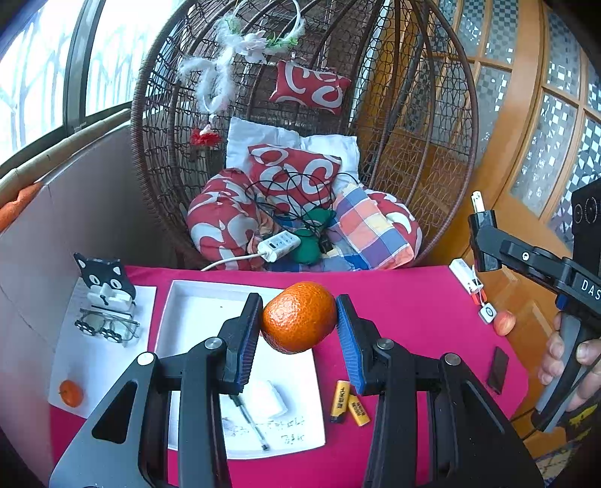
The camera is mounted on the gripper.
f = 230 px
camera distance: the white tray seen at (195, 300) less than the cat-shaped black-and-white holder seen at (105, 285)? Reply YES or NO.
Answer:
NO
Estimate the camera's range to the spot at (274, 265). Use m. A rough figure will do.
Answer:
0.61 metres, roughly.
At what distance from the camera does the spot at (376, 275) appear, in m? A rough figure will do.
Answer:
It's about 0.63 metres away.
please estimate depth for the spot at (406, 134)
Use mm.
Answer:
836 millimetres or so.
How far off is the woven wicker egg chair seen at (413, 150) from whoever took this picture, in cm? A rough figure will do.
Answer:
Depth: 81 centimetres.
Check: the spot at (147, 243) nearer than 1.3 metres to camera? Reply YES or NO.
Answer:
YES
